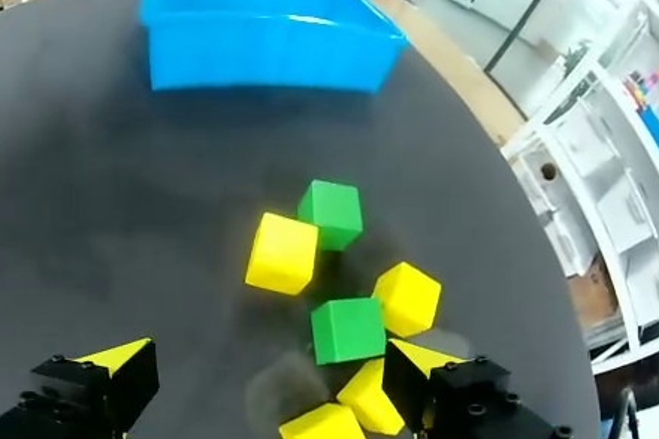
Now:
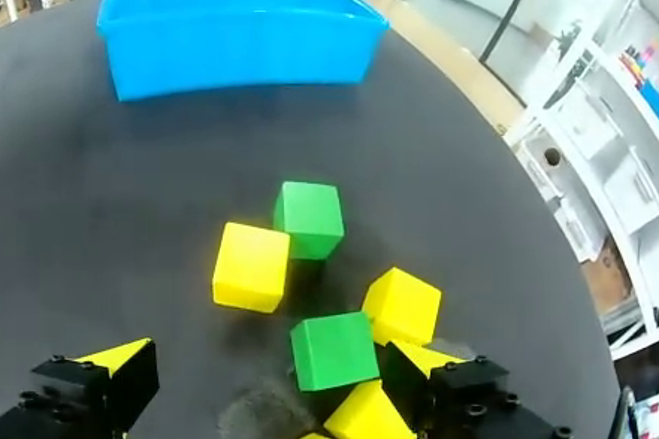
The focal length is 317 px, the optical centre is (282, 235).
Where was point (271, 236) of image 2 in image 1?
[302, 228]
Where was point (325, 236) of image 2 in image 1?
[346, 230]
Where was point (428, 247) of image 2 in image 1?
[430, 246]
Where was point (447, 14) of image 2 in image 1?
[456, 21]
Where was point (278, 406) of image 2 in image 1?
[298, 378]
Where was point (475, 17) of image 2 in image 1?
[484, 27]
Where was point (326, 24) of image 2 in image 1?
[351, 36]
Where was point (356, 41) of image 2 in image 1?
[377, 54]
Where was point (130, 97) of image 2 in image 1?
[164, 88]
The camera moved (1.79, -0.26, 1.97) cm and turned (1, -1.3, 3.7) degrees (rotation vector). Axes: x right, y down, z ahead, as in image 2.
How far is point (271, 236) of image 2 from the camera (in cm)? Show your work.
Match in image 1: (302, 228)
Lens distortion: small
With the camera's turn undone = (302, 228) rotated by (-1, 1.3, -3.7) degrees = (309, 232)
Shift in x = 309 - 271 = 38 px
Pixels from centre = 309 - 282 = 27 px
Depth = (focal length * move right - pixels from centre * move ahead) / shift = (317 * 1.79 - 27 * 1.97) / 38 = (567.43 - 53.19) / 38 = 514.24 / 38 = 13.5 cm
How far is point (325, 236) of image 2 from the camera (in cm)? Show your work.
Match in image 1: (346, 230)
Lens distortion: small
With the camera's turn undone = (346, 230) rotated by (-1, 1.3, -3.7) degrees = (353, 231)
Shift in x = 353 - 325 = 28 px
Pixels from centre = 353 - 282 = 71 px
Depth = (focal length * move right - pixels from centre * move ahead) / shift = (317 * 1.79 - 71 * 1.97) / 28 = (567.43 - 139.87) / 28 = 427.56 / 28 = 15.3 cm
